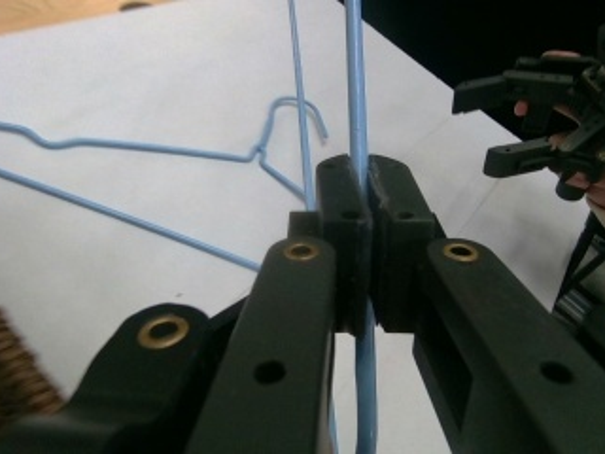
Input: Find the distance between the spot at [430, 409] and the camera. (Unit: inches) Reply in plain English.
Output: From the viewpoint of this photo, the spot at [430, 409] is 10.8 inches away.
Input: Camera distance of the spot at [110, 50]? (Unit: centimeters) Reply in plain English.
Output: The z-distance from the camera to the spot at [110, 50] is 38.2 centimeters.
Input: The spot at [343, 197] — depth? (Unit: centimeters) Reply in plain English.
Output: The range from the camera to the spot at [343, 197] is 9.8 centimeters.
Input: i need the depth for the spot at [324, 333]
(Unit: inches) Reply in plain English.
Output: Measured from the camera, the spot at [324, 333] is 2.4 inches away.
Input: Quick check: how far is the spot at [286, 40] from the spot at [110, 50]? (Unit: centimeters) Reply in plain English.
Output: Measured in 3D, the distance from the spot at [286, 40] to the spot at [110, 50] is 19.0 centimeters.
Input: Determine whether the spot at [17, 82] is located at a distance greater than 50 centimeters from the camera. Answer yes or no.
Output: no
